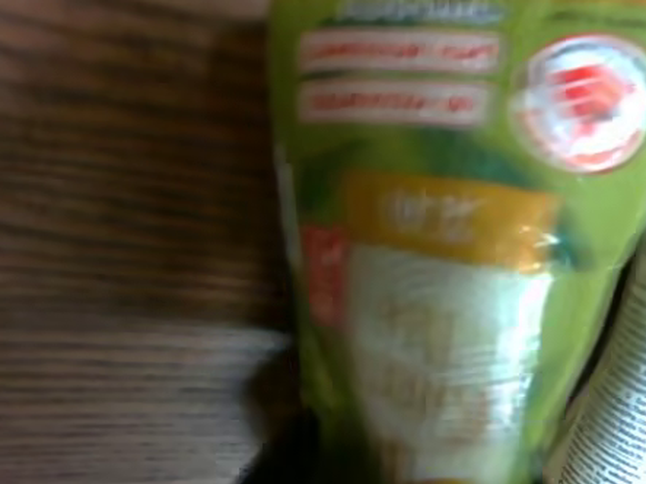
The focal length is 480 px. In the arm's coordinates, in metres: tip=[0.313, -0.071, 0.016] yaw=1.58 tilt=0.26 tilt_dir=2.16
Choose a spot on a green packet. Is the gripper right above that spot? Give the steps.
Green packet: at (484, 115)
Where the gripper would land: (354, 363)
Offset right in the image ≈ 0.011 m
Offset up in the image ≈ 0.061 m
Image right, in the arm's axes = (cos(yaw), sin(yaw)) = (cos(1.58), sin(1.58)) = (-0.009, 1.000)
Image up, in the arm's axes = (-sin(yaw), cos(yaw)) = (-1.000, -0.009)
Move = offset right · image right + offset up · image up = 0.011 · (-0.009, 1.000) + 0.061 · (-1.000, -0.009) = (-0.061, 0.010) m
Target = tip + move = (0.313, -0.071) + (-0.061, 0.010) = (0.252, -0.061) m
Distance to move = √((-0.061)² + 0.010²) = 0.062 m
Lined up (within 0.02 m)? 0.062 ≥ 0.02, so no
